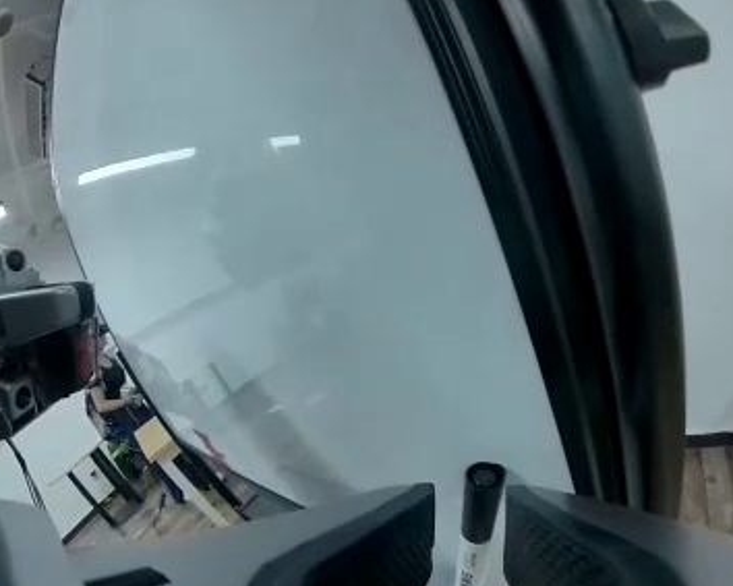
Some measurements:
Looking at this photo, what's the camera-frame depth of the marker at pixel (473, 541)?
Somewhere near 0.114 meters.
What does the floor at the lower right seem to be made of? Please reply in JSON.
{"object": "floor", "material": "wood or wood-look planks"}
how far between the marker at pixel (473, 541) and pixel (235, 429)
Just about 0.309 meters.
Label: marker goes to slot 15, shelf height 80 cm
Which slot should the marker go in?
Slot 15
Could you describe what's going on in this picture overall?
A robot gripper is in front of a large, glossy white board with a thick black frame, and a marker with a dark cap stands between its jaws. In the background at the lower left, a person is near some tables on a wood-look floor, and ceiling lights reflect off the board.
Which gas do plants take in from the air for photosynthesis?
Carbon dioxide
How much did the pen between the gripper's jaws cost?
I can't tell from the photo.
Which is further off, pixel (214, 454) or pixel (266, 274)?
My answer is pixel (214, 454).
